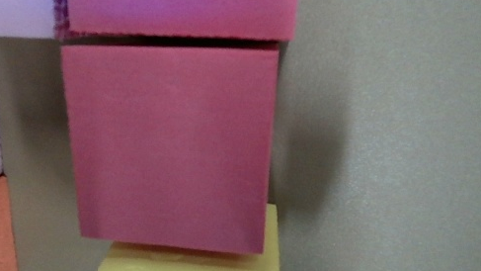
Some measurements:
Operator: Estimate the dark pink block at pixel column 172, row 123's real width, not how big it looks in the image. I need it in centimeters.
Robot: about 5.7 centimeters
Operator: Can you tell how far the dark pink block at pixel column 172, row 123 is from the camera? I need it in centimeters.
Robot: about 10.5 centimeters
